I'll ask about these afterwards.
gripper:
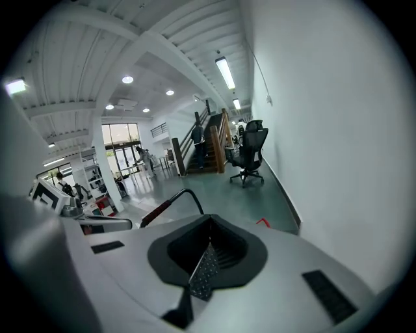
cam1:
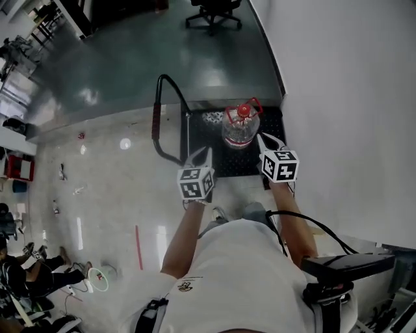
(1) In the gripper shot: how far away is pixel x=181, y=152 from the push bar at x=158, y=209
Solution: 2.87m.
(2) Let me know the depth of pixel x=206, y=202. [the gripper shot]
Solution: 1.45m.
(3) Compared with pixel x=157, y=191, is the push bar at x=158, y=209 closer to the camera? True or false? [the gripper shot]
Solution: True.
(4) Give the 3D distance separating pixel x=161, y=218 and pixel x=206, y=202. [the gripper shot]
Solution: 0.71m.
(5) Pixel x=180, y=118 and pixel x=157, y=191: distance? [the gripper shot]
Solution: 2.66m.
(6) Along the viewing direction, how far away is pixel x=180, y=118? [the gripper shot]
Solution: 3.36m.
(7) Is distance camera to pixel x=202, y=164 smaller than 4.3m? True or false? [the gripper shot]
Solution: True.
